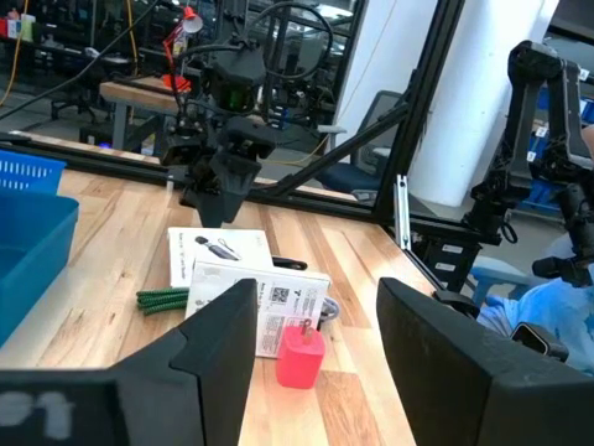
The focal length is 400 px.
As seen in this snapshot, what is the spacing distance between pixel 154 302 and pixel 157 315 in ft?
0.04

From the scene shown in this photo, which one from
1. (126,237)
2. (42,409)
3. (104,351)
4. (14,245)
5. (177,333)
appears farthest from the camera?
(126,237)

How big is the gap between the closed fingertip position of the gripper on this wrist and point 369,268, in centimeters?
51.5

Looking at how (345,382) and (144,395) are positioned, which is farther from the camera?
(345,382)

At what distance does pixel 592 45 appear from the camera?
4256mm

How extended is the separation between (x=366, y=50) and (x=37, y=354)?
4.72 meters

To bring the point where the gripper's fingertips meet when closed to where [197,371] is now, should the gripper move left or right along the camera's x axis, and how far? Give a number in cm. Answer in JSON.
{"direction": "left", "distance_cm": 2.2}

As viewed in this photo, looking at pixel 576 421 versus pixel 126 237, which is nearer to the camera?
pixel 576 421

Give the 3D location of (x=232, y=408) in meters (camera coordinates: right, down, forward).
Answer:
(-0.012, 0.035, 0.075)

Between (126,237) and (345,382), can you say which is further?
(126,237)

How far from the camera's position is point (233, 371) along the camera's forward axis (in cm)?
7.5

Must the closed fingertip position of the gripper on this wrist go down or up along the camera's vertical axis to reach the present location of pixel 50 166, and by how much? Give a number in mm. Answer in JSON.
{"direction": "up", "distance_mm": 99}

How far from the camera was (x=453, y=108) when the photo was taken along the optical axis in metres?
4.48

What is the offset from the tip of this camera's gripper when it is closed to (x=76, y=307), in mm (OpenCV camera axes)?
(-212, 59, 253)

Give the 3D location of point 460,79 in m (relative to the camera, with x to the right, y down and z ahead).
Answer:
(1.762, -1.538, 4.361)

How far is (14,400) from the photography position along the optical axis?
3.4 cm

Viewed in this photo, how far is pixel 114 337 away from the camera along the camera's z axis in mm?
339

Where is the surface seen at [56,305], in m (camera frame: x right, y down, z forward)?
(-0.222, 0.076, 0.359)

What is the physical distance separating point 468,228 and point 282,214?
1.392 ft

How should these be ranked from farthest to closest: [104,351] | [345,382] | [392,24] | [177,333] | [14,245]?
[392,24], [14,245], [345,382], [104,351], [177,333]

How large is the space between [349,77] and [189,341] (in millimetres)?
4818

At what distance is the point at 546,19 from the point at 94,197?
4.92 meters

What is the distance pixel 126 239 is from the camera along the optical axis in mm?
510

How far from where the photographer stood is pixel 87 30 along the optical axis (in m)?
3.78

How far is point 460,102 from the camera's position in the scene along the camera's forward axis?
4.44 meters

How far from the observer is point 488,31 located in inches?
164.07
